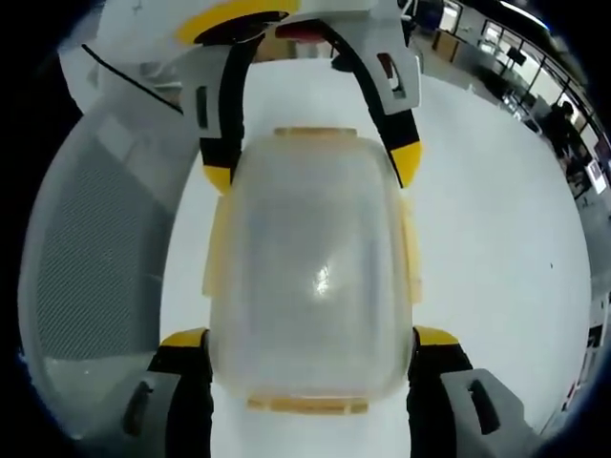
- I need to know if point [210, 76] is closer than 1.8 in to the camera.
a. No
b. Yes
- a
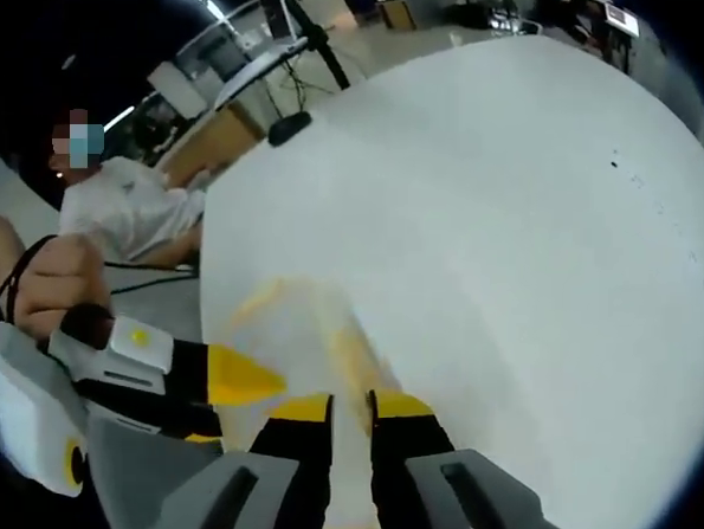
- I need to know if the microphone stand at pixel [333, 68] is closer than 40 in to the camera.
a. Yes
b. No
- a
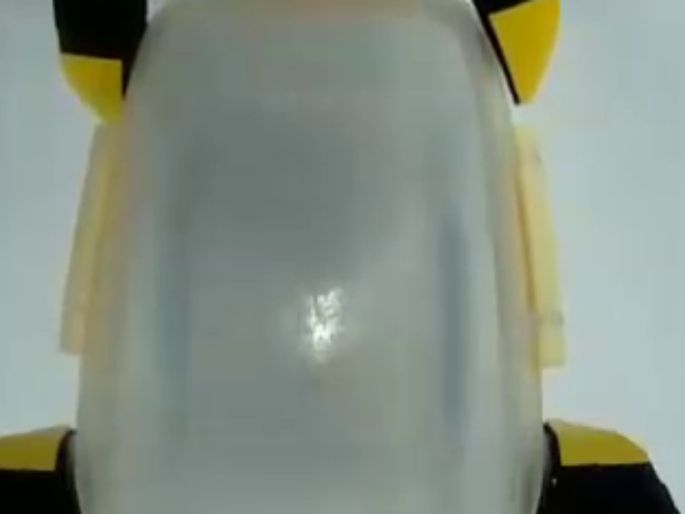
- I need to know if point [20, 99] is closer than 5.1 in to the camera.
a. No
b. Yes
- a
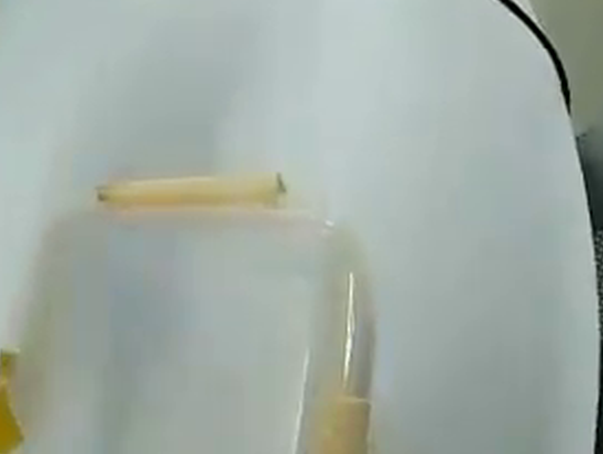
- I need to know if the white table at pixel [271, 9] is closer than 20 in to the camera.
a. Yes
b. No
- a
